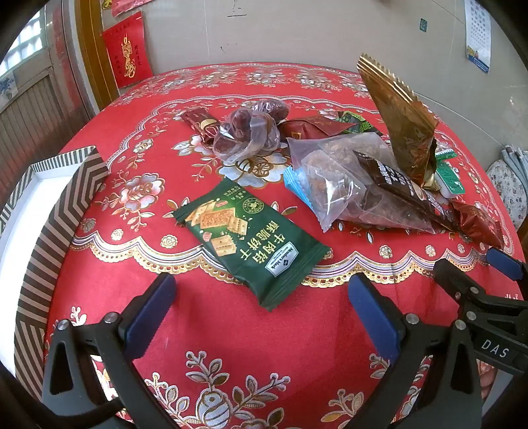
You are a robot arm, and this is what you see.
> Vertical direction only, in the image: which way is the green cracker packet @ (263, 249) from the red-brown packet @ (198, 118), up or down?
down
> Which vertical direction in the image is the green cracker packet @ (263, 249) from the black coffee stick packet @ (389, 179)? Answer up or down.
down
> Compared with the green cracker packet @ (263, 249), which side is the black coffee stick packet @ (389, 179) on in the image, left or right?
right
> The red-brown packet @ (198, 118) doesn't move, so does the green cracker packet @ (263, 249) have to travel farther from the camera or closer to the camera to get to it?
farther
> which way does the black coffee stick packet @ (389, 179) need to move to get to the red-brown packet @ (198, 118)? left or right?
left
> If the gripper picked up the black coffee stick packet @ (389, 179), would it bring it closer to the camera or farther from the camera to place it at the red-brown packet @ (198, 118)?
farther
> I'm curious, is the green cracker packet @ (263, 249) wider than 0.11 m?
nope
